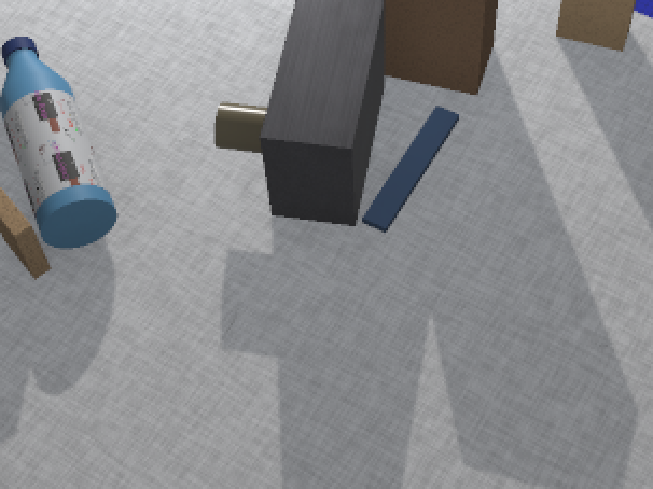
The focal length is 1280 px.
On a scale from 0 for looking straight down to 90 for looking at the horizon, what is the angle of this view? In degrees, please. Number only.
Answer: 32
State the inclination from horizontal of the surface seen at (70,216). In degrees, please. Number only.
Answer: 89
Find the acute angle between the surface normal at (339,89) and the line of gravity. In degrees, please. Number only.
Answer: 0
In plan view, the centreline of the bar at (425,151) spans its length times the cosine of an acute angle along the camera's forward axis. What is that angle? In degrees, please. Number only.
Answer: 34
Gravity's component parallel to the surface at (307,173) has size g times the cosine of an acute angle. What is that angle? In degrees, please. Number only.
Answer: 0
